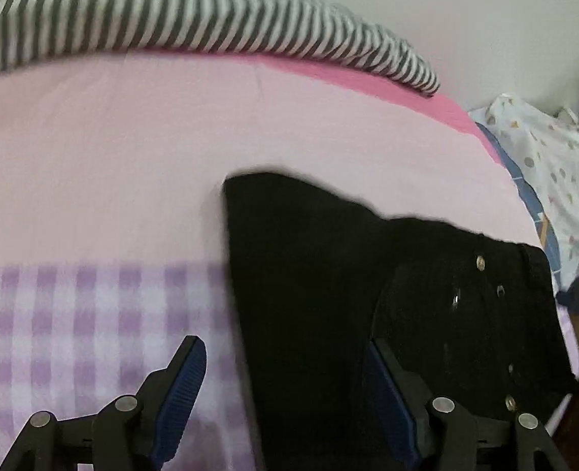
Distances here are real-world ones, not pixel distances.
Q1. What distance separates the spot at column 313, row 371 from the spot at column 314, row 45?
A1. 38cm

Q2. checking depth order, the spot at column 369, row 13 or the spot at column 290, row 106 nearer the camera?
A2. the spot at column 290, row 106

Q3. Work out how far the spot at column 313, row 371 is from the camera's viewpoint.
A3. 13cm

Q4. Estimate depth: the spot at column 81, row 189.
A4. 17cm

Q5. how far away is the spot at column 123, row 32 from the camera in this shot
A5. 23cm

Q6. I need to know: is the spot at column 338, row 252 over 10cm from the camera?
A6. yes

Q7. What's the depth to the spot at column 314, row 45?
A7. 35cm

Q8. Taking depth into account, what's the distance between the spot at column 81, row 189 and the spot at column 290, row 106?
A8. 21cm

